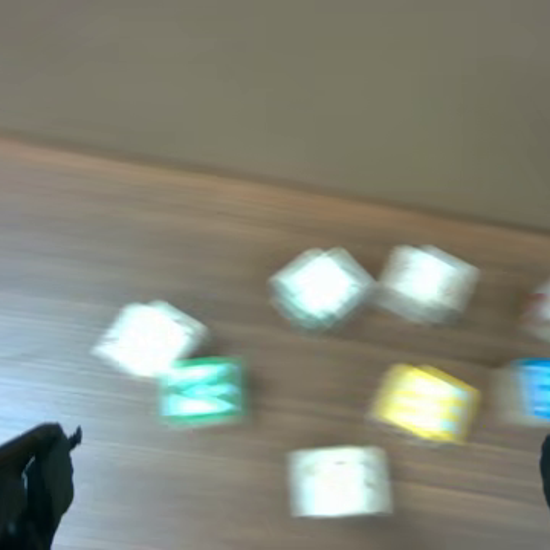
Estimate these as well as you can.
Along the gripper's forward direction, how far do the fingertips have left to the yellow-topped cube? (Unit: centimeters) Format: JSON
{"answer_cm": 13.0}

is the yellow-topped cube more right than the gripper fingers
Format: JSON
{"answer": true}

